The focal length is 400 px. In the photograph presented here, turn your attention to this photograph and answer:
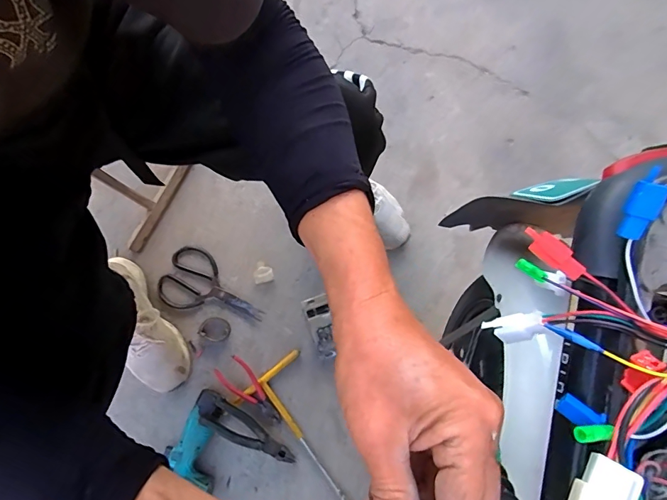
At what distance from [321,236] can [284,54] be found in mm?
136

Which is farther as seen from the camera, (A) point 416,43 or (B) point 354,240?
(A) point 416,43

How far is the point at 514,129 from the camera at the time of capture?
2.952 ft

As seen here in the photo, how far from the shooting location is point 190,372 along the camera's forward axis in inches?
29.91

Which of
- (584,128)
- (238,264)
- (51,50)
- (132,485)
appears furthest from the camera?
(584,128)

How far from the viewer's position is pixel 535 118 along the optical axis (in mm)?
908

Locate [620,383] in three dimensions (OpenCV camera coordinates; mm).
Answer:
(155, 72, 218)

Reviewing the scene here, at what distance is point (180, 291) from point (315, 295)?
263mm

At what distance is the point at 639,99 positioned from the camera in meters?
0.883

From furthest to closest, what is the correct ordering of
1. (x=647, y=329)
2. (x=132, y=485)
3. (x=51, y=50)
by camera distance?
(x=51, y=50)
(x=132, y=485)
(x=647, y=329)

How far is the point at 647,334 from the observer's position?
0.713ft

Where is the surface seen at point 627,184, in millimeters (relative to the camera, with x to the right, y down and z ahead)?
(179, -40, 246)

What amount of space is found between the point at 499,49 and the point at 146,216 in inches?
33.34

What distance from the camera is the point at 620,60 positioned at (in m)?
0.900

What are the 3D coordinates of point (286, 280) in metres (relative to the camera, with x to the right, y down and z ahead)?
(-0.095, 0.061, 0.811)

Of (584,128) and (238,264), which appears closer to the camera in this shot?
(238,264)

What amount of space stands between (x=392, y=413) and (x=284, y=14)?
27.4cm

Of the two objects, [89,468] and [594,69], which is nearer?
[89,468]

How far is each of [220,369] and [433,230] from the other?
510 mm

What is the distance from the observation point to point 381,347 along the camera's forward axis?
0.211m

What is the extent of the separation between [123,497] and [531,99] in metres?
1.008

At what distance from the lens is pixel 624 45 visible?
0.902 metres

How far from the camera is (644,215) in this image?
0.693ft
